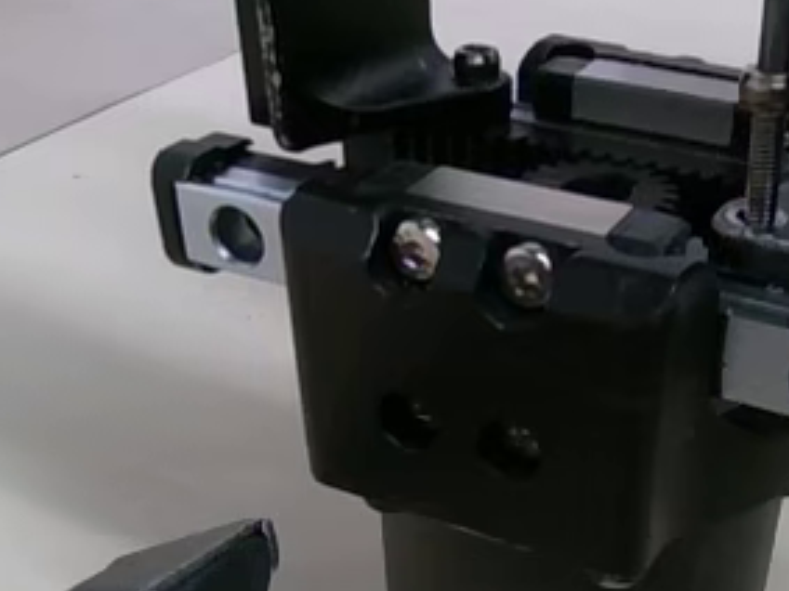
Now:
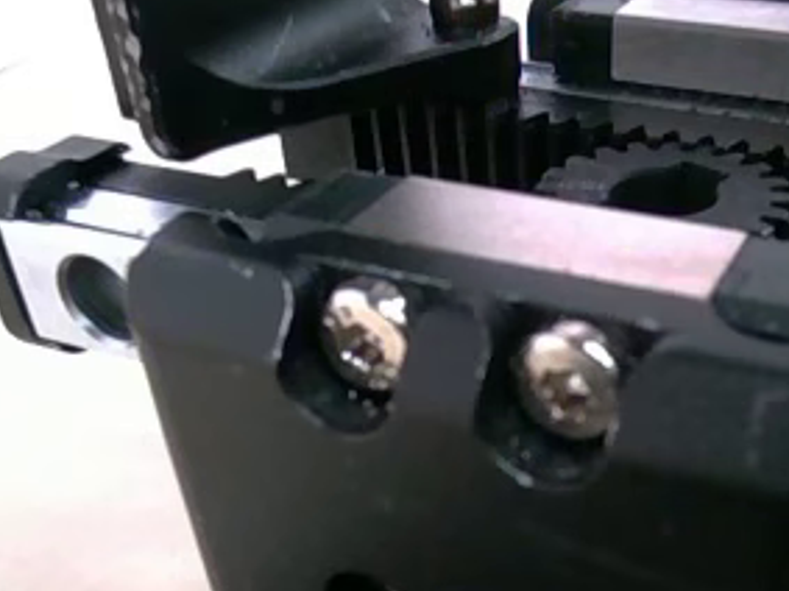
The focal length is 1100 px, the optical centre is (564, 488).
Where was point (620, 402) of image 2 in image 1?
[552, 283]
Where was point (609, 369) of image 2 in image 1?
[548, 267]
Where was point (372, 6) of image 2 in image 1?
[415, 60]
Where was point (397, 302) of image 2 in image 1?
[435, 229]
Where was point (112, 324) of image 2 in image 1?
[239, 253]
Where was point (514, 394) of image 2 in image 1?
[496, 281]
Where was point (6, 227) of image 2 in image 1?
[180, 187]
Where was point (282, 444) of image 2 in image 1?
[355, 306]
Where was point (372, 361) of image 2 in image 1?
[419, 262]
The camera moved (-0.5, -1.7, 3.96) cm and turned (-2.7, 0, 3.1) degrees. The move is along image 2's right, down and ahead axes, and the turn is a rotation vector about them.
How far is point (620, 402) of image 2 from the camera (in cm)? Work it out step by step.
Same point in image 1: (552, 283)
Lens distortion: small
Without the rotation = (552, 283) rotated by (2.7, 0, -3.1) degrees = (539, 230)
Parallax in y = 230 − 402 = -172 px
Pixels from centre = 230 − 488 = -258 px
Depth = (focal length × move down − pixels from centre × move ahead) / parallax = (1100 × (-1.7) − (-258) × 3.96) / (-172) = (-1870 − (-1021.68)) / (-172) = -848.32 / (-172) = 4.9 cm
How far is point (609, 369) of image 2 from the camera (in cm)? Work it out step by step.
Same point in image 1: (548, 267)
Lens distortion: small
Without the rotation = (548, 267) rotated by (2.7, 0, -3.1) degrees = (534, 214)
Parallax in y = 214 − 369 = -155 px
Pixels from centre = 214 − 488 = -274 px
Depth = (focal length × move down − pixels from centre × move ahead) / parallax = (1100 × (-1.7) − (-274) × 3.96) / (-155) = (-1870 − (-1085.04)) / (-155) = -784.96 / (-155) = 5.1 cm
